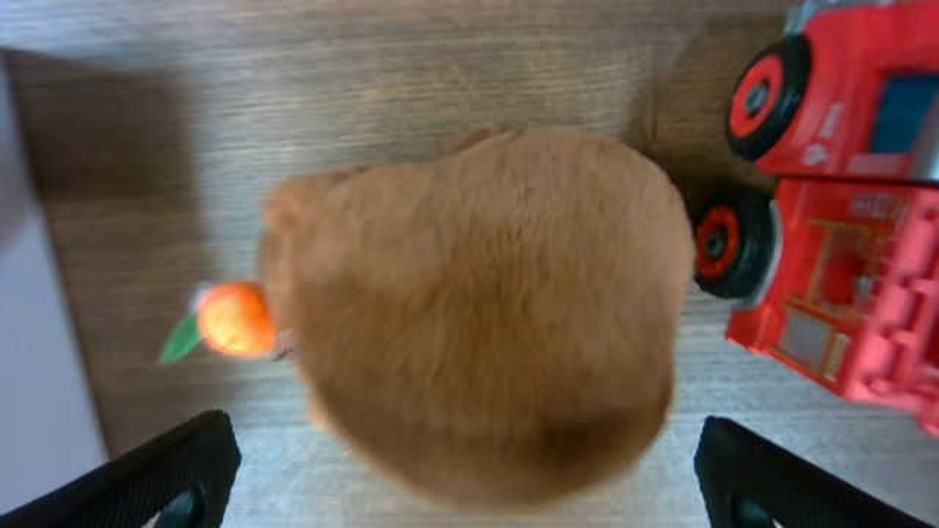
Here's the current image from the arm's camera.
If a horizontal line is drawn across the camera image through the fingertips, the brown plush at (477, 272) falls above it.
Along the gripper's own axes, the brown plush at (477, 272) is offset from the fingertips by 0.002 metres right, 0.032 metres up and 0.010 metres forward.
